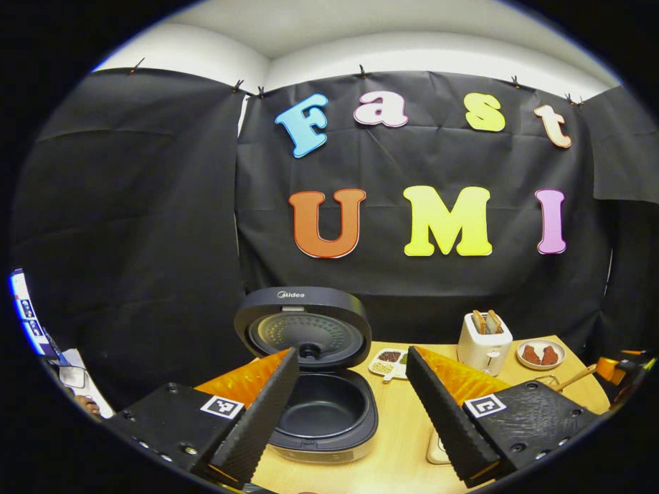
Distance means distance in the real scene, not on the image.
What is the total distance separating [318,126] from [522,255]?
3.456 ft

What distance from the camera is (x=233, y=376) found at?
0.311 ft

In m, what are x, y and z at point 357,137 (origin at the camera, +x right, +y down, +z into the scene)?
(0.103, -0.523, 0.852)

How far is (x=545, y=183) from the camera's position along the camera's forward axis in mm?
565

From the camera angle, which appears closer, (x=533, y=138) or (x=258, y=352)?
(x=258, y=352)

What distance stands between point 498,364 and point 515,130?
3.319ft

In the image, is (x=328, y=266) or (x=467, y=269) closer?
(x=467, y=269)

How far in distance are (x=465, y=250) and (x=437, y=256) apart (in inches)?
4.58

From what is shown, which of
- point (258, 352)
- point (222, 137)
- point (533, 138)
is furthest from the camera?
point (222, 137)

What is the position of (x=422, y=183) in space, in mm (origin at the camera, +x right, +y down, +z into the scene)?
(346, -276, 783)

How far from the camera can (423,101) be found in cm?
73.8

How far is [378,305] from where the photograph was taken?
2.707 ft

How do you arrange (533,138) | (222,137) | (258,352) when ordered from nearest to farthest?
(258,352), (533,138), (222,137)

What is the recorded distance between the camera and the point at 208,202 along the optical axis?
33.90 inches

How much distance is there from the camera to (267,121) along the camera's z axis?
0.97 metres

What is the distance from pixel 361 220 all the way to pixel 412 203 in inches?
8.16

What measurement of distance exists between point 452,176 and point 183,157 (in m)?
1.08

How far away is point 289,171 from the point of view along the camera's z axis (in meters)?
0.96

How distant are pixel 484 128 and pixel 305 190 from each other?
824 millimetres

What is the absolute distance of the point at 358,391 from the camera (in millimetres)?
333

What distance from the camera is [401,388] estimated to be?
1.512ft

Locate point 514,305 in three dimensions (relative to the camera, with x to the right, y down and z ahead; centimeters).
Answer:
(70.8, 25.8, 64.3)
